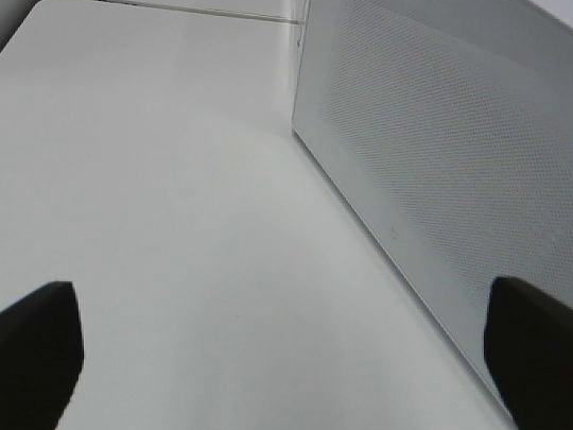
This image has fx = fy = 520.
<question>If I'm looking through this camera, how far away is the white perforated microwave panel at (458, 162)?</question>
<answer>approx. 32.2 cm</answer>
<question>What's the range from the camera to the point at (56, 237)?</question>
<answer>approx. 42.2 cm</answer>
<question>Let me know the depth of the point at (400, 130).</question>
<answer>approx. 36.3 cm</answer>
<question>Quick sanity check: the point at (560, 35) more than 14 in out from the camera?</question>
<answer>no</answer>
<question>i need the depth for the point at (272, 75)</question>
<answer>approx. 58.4 cm</answer>
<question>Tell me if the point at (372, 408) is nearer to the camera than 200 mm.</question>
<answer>no</answer>
